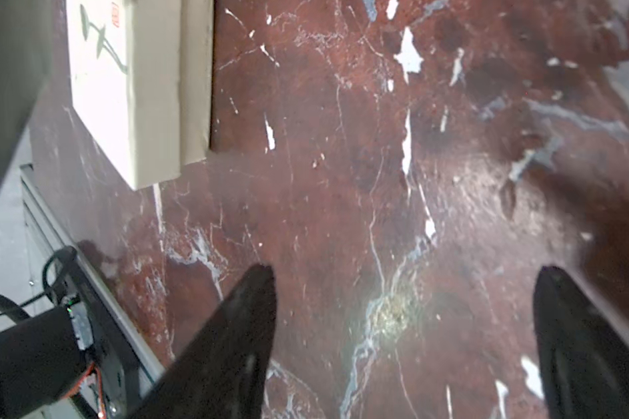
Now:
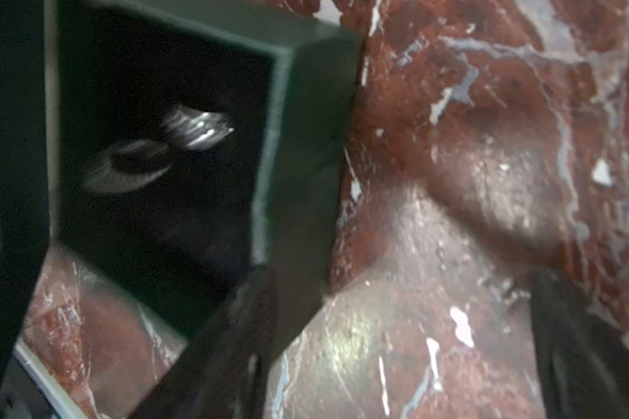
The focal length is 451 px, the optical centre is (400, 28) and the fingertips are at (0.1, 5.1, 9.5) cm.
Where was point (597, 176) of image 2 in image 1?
out of view
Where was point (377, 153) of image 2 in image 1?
[453, 198]
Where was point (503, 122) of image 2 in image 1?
[587, 193]
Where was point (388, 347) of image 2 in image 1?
[456, 380]
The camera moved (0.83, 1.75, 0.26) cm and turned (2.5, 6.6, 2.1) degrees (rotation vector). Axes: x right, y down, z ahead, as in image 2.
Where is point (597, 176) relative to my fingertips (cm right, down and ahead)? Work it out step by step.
Same point in image 1: out of view, so can't triangulate
Depth ≈ 8.9 cm
Right of the camera = (x − centre x) × depth ÷ focal length = (597 − 400) × 8.9 ÷ 451 = 3.9 cm
Down from the camera = (y − centre y) × depth ÷ focal length = (176 − 28) × 8.9 ÷ 451 = 2.9 cm
From the fingertips = (right, down, depth) − fingertips = (3.9, 2.9, 8.9) − (0.1, 5.1, 9.5) = (3.8, -2.2, -0.6) cm
Would the fingertips close on that exact spot? no
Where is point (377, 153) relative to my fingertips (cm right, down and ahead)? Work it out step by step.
Same point in image 1: (453, 198)
Lens distortion: small
Without the rotation = (453, 198) rotated by (-2.5, -6.6, -2.1) degrees = (408, 218)
Disparity in y = 218 − 153 = 65 px
Pixels from centre = 218 − 28 = 190 px
Depth = (focal length × move down − pixels from centre × move ahead) ÷ disparity = (451 × 1.75 − 190 × 0.26) ÷ 65 = (789.25 − 49.4) ÷ 65 = 739.85 ÷ 65 = 11.4 cm
Right of the camera ≈ -0.6 cm
Down from the camera ≈ 3.0 cm
From the fingertips = (right, down, depth) − fingertips = (-0.6, 3.0, 11.4) − (0.1, 5.1, 9.5) = (-0.7, -2.1, 1.9) cm
Would the fingertips close on that exact spot? no
